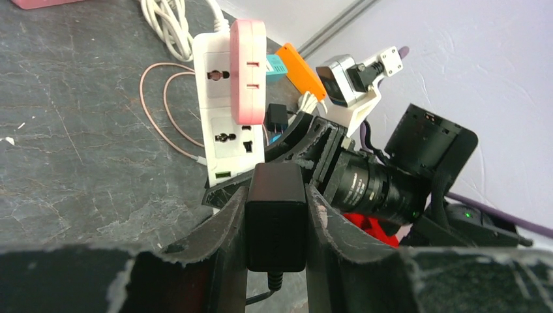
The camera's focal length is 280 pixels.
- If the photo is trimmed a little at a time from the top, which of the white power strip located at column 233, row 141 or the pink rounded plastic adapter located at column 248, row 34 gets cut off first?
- the pink rounded plastic adapter
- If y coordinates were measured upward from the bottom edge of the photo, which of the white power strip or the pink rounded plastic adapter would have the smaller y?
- the white power strip
